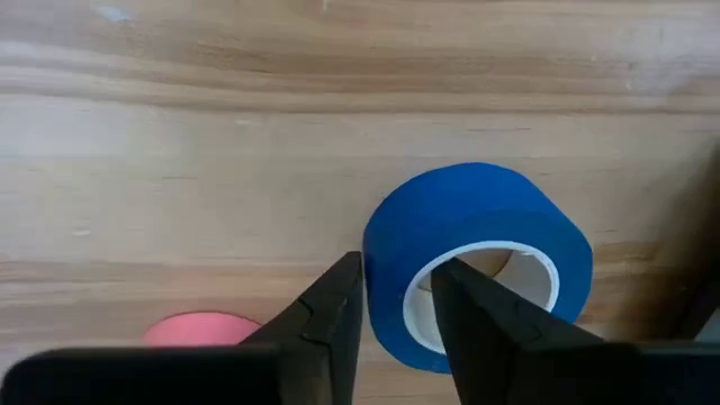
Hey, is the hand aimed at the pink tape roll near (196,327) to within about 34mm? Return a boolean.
False

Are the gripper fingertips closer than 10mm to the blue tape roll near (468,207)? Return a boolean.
False

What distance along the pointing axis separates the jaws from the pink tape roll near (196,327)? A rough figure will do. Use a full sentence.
Looking down the gripper's axis, the fingertips are behind the pink tape roll near (196,327) by 8mm.

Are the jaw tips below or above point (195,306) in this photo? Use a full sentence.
The jaw tips appear above point (195,306) in the photo.

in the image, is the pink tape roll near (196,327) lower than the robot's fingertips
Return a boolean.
True.

